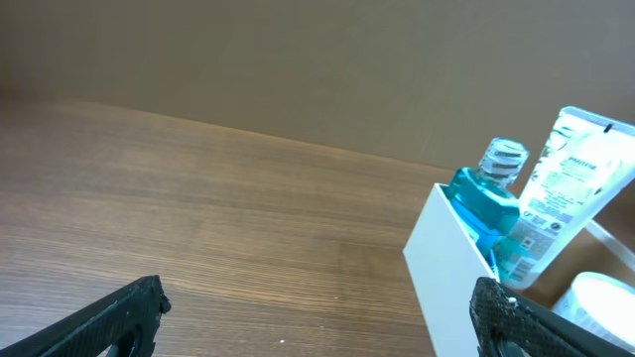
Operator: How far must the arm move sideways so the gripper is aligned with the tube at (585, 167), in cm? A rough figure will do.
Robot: right 24
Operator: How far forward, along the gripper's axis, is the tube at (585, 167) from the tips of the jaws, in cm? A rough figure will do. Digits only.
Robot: 19
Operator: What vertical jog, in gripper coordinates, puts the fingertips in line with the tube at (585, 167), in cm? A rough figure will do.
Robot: down 4
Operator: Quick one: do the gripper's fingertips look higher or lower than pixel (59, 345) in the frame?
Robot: higher
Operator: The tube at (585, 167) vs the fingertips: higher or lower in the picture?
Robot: higher
